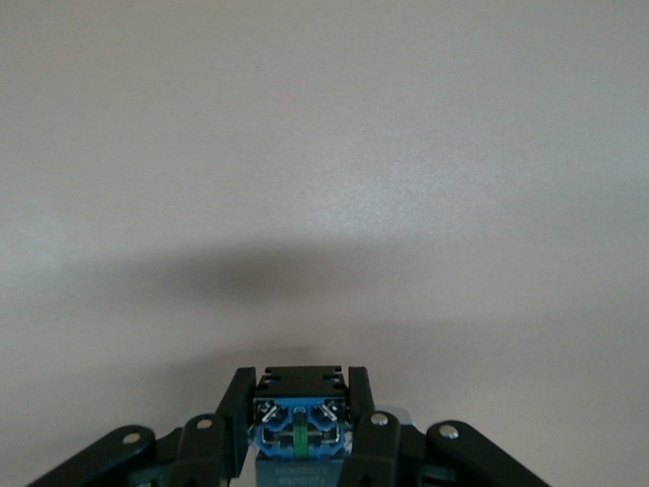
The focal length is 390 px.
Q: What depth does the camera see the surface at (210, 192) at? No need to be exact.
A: 21 cm.
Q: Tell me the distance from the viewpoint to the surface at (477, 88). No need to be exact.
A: 21 cm.
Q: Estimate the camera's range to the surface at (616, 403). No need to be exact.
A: 22 cm.
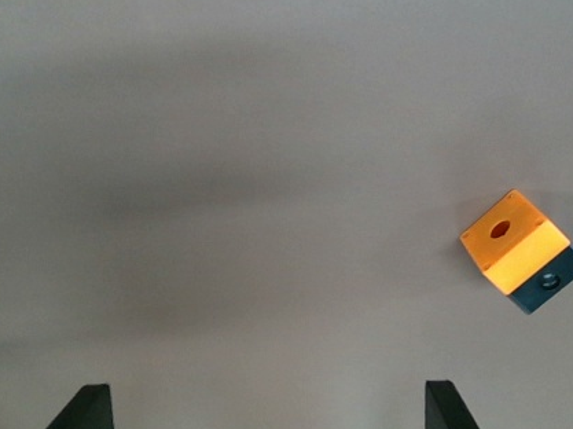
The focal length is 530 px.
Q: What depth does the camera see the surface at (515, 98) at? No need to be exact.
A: 47 cm.
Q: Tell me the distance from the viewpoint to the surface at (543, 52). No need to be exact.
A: 45 cm.
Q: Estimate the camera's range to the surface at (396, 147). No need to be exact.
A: 49 cm.
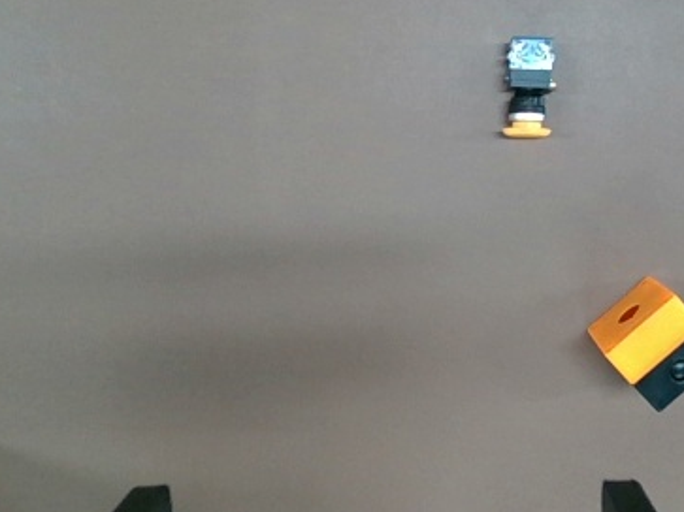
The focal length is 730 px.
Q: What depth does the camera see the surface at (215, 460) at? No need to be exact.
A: 68 cm.
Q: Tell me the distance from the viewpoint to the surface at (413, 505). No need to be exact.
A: 66 cm.
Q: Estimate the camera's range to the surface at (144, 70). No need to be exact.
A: 62 cm.
